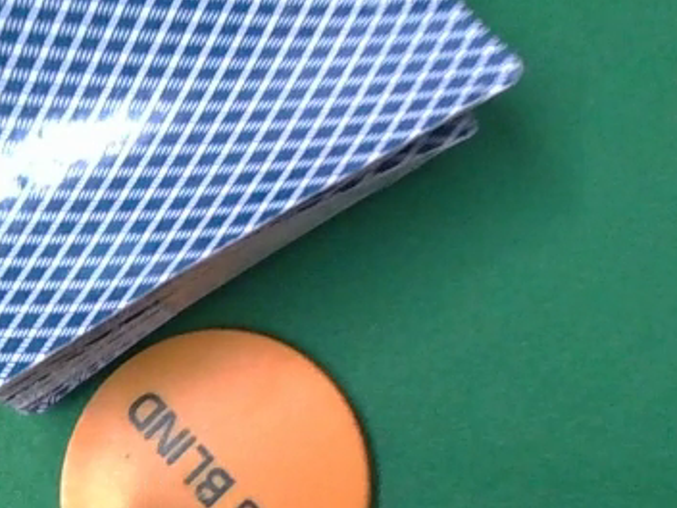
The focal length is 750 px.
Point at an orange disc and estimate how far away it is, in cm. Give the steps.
Location: (218, 466)
Edge pixels: (62, 491), (370, 491)
Size in the image = 370 - 62 = 308 px
True size ≈ 4.8 cm
Distance = focal length * true size / size in the image = 750 * 4.8 / 308 = 11.7 cm
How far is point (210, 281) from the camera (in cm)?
10.9
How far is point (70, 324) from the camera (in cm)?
9.9
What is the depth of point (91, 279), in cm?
10.0
